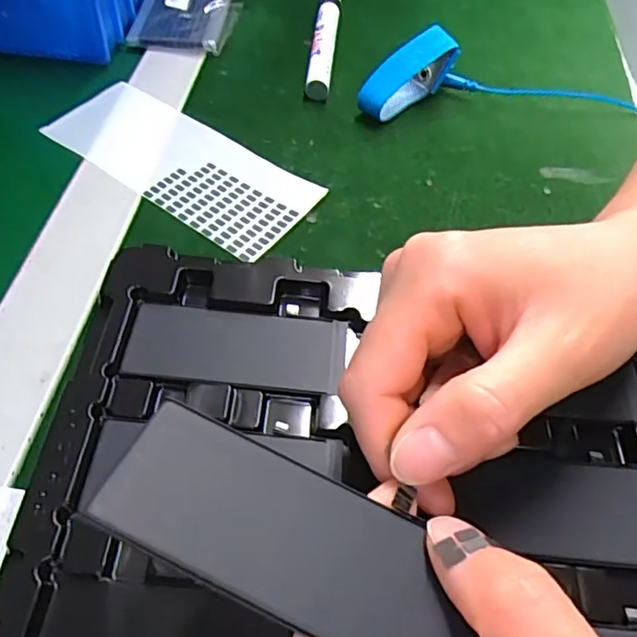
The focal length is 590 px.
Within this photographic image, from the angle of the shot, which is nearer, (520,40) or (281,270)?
(281,270)

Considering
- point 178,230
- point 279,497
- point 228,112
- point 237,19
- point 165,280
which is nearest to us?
point 279,497

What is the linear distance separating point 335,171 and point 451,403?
20.8cm

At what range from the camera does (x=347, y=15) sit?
1.402ft

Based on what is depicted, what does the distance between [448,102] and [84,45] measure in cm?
23.4

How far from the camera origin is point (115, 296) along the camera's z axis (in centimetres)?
25.6

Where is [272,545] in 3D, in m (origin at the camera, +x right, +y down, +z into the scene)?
(-0.011, 0.053, 0.137)

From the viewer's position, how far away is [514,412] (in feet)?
0.498

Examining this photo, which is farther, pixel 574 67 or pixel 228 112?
pixel 574 67

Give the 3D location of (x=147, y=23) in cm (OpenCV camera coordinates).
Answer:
(-11.4, -19.5, 38.6)

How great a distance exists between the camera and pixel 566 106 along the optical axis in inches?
15.22

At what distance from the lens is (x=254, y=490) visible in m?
0.145

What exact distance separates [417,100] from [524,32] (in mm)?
138

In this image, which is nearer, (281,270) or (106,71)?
(281,270)

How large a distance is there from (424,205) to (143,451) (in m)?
0.227

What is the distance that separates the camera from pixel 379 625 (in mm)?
131

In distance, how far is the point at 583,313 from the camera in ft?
0.539

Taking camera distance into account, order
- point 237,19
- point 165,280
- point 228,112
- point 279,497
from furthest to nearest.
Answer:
point 237,19 → point 228,112 → point 165,280 → point 279,497

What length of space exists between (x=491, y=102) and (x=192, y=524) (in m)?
0.341

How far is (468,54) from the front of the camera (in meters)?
0.423

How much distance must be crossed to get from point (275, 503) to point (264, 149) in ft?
0.807

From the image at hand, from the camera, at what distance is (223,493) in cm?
14.3

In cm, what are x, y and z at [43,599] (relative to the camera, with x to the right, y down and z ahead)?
(-8.9, 9.1, 19.0)
